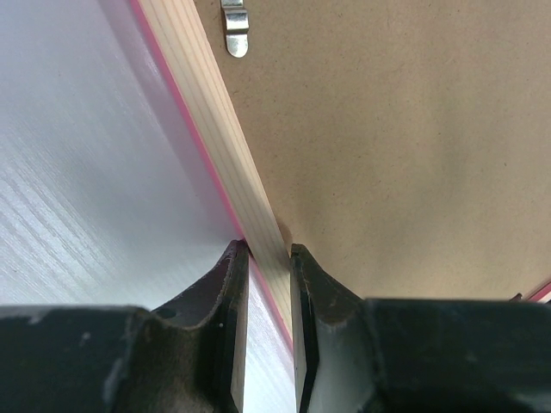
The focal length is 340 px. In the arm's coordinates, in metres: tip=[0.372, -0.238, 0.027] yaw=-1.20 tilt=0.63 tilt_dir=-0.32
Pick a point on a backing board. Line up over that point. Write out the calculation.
Backing board: pixel (387, 146)
Where the gripper would land: (267, 248)
Offset right in the picture ≈ 0.065 m
Offset up in the picture ≈ 0.039 m
Picture right, in the arm's axes = (cos(yaw), sin(yaw)) = (cos(-1.20), sin(-1.20)) = (0.362, -0.932)
Picture up, in the arm's axes = (-sin(yaw), cos(yaw)) = (0.932, 0.362)
Move = offset right × picture right + offset up × picture up = 0.065 × (0.362, -0.932) + 0.039 × (0.932, 0.362) = (0.060, -0.046) m
Target = tip + move = (0.372, -0.238) + (0.060, -0.046) = (0.432, -0.284) m
Length of the move = √(0.060² + (-0.046)²) = 0.076 m
Lined up already (within 0.02 m)? 0.076 ≥ 0.02, so no
